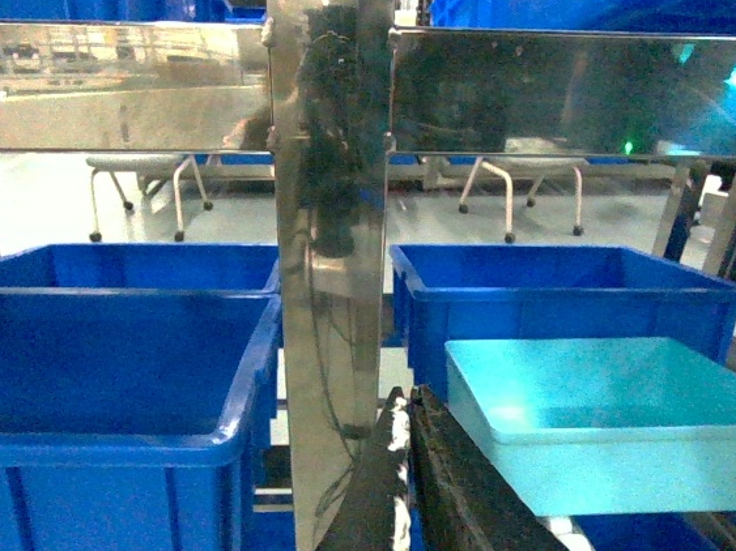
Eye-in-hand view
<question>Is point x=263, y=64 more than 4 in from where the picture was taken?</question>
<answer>Yes</answer>
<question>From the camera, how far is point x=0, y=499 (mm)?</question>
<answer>327 mm</answer>
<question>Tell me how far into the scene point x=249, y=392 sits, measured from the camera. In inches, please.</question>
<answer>15.8 in</answer>
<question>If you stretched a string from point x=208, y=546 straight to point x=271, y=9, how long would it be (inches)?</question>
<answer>12.9 in</answer>
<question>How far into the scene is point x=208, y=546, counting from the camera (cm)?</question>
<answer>35.0 cm</answer>
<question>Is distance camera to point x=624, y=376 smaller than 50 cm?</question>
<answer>No</answer>
